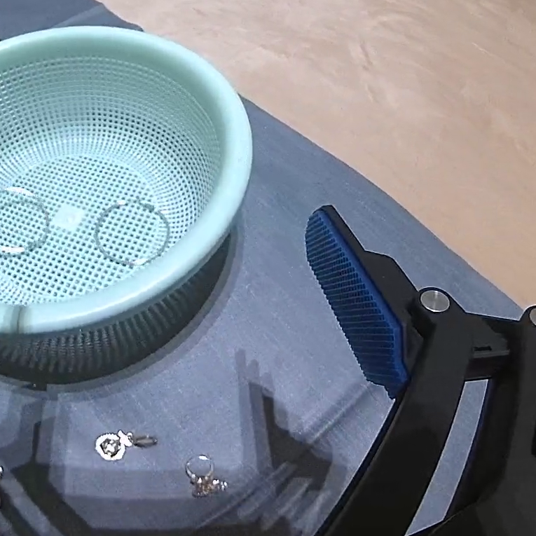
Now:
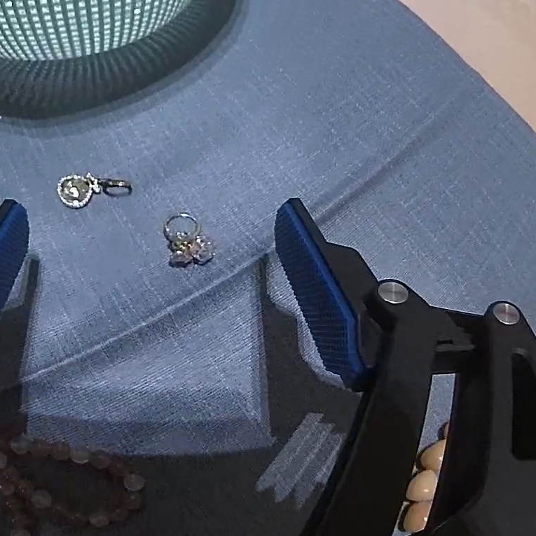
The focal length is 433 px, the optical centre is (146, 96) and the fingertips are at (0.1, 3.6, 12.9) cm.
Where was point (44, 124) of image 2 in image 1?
[74, 388]
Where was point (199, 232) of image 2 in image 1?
[214, 471]
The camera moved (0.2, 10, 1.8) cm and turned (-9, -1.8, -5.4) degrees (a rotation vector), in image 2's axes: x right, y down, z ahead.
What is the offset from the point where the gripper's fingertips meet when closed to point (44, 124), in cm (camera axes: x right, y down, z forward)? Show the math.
In image 1: (74, 388)
Lens distortion: too large to triangulate
Estimated depth ≈ 17.9 cm
Right of the camera = (x - centre x) × depth / focal length = (44 - 146) × 17.9 / 433 = -4.2 cm
Down from the camera = (y - centre y) × depth / focal length = (124 - 96) × 17.9 / 433 = 1.2 cm
From the fingertips = (right, down, depth) - fingertips = (-4.2, 1.2, 17.9) - (0.1, 3.6, 12.9) = (-4.3, -2.4, 5.0) cm
Between the fingers? no
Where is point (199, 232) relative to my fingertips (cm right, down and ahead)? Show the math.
In image 1: (214, 471)
Lens distortion: too large to triangulate
Estimated depth ≈ 14.6 cm
Right of the camera ≈ 1.9 cm
Down from the camera ≈ 4.8 cm
From the fingertips = (right, down, depth) - fingertips = (1.9, 4.8, 14.6) - (0.1, 3.6, 12.9) = (1.8, 1.2, 1.7) cm
Between the fingers? maybe
